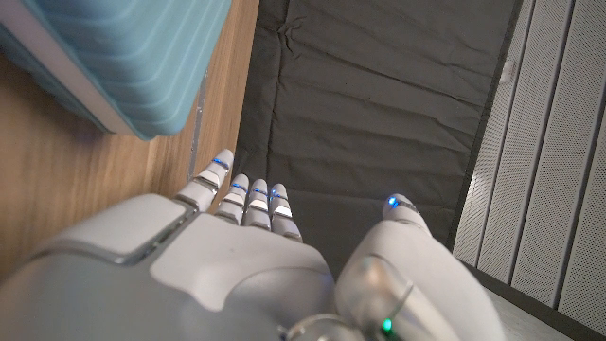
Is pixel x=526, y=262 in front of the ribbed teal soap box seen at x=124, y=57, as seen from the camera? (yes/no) no
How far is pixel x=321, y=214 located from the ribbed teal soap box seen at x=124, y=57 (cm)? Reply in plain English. Pixel x=321, y=214 and the ribbed teal soap box seen at x=124, y=57 sit about 62.5 cm from each other.
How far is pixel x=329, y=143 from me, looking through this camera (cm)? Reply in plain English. From the lens, pixel x=329, y=143 is about 64.4 cm away.
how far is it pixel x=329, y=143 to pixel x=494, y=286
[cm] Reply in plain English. The estimated distance from pixel x=494, y=286 to pixel x=329, y=143 is 137.1 cm.
